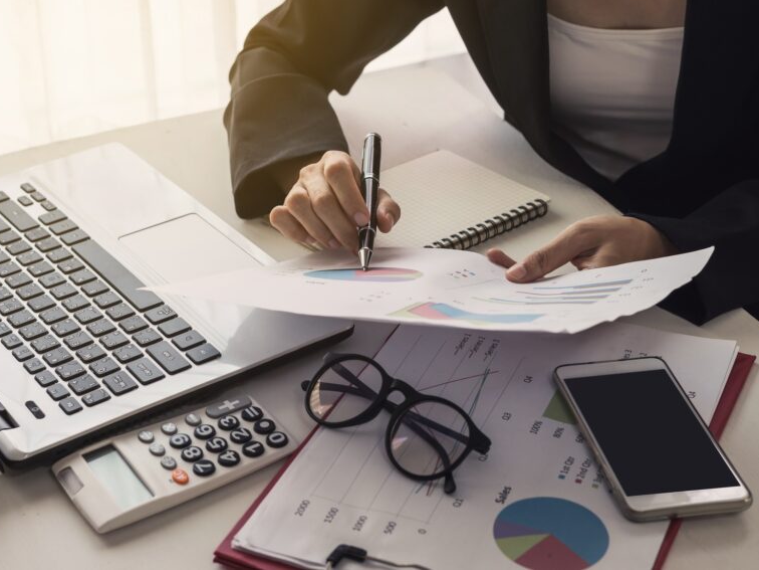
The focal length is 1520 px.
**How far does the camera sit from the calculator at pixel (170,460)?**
0.722m

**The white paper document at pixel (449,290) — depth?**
0.777m

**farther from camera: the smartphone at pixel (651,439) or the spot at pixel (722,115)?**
the spot at pixel (722,115)

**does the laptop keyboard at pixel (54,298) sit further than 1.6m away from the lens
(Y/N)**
N

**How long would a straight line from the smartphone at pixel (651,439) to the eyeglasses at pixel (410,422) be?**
0.115m

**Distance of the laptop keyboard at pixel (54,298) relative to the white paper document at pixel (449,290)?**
0.217m

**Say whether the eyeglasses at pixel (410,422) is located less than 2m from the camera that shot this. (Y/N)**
Y

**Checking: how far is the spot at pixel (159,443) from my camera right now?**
0.730m

